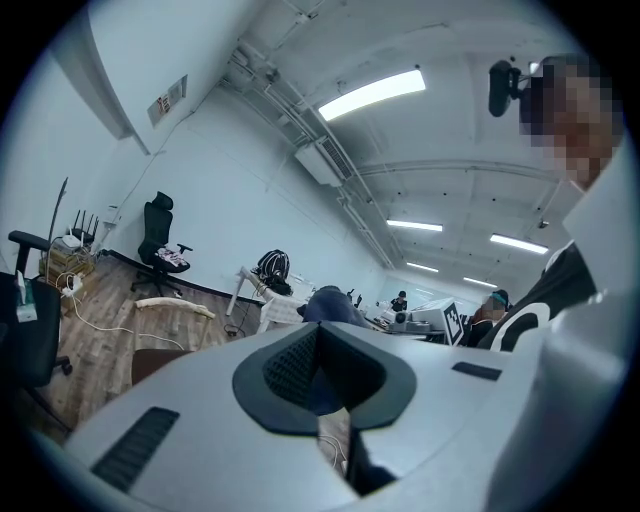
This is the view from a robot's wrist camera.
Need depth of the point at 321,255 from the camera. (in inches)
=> Close to 147.1 in.
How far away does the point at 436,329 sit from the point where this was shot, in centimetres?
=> Depth: 15.4 cm.
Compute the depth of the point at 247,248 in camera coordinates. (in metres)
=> About 2.515 m from the camera.
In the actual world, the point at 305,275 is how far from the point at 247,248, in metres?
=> roughly 1.504 m
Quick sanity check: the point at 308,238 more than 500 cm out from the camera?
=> No
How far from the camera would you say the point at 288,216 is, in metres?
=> Around 2.939 m.
